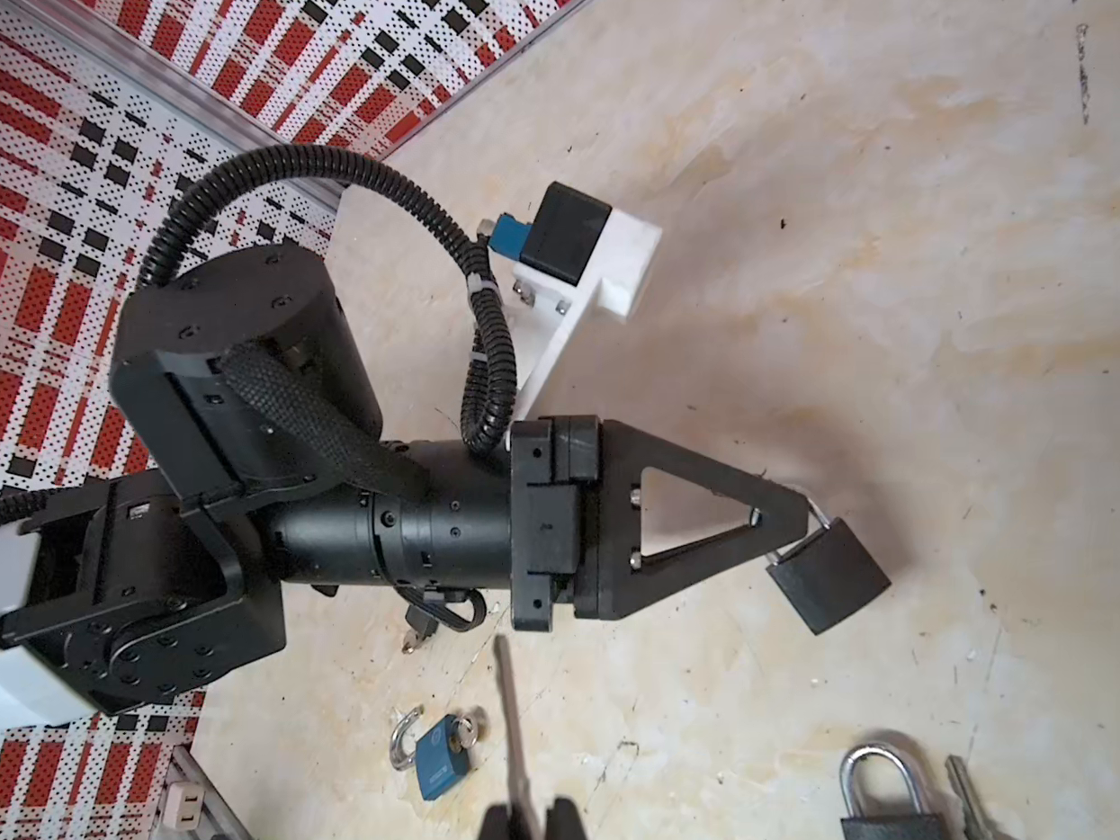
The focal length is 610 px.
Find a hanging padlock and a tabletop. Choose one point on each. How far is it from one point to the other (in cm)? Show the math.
Hanging padlock: pixel (830, 579), depth: about 21.7 cm
Tabletop: pixel (1046, 347), depth: about 21.3 cm
Offset across the image: about 10.7 cm
Depth offset = 21.7 - 21.3 = 0.4 cm
Distance = sqrt(offset across the image^2 + depth offset^2) = sqrt(10.7^2 + 0.4^2) = 10.7 cm
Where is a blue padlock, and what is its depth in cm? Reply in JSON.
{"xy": [442, 764], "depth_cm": 36.7}
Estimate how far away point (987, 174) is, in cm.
24.1
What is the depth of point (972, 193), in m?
0.244
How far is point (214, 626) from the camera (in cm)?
21.4
